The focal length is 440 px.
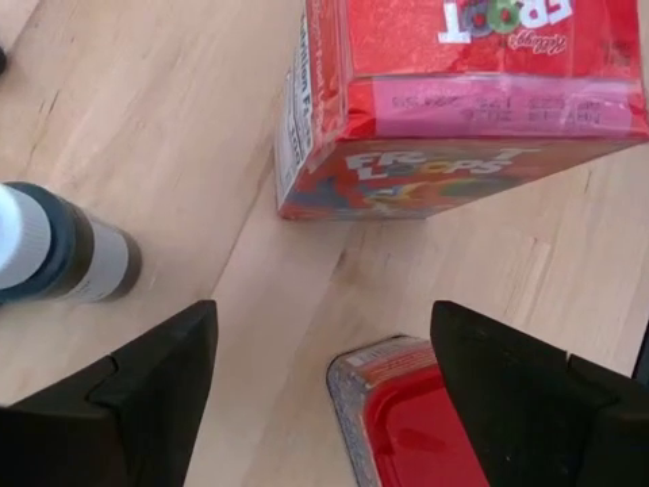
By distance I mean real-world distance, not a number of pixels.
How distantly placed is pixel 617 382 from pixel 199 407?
0.074m

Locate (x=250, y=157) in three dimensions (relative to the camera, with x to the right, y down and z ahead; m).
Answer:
(-0.036, -0.041, 0.208)

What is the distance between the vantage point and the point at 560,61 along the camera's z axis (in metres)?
0.093

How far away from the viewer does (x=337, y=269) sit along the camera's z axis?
207 millimetres

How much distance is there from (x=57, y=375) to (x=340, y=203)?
145mm

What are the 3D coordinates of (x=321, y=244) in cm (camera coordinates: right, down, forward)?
(-0.2, 0.0, 20.7)

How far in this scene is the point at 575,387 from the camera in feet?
0.215

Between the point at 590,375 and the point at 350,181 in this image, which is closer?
the point at 590,375

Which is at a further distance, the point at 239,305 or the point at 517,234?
the point at 517,234

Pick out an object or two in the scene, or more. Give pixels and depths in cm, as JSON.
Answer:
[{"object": "red-lidded jar", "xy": [411, 414], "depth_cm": 12.3}, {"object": "white collar", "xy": [14, 250], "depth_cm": 10.0}, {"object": "red cereal packet", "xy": [460, 100], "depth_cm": 8.9}]

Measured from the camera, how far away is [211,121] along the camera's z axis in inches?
8.12

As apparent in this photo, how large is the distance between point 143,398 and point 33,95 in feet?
0.640

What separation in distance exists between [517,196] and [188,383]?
0.193 meters

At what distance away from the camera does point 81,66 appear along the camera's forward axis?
20.0cm

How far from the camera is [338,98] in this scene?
8.9 cm

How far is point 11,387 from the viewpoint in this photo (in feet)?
0.586

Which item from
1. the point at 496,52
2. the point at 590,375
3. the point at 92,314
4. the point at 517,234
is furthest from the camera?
the point at 517,234

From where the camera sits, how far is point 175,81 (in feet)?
0.675
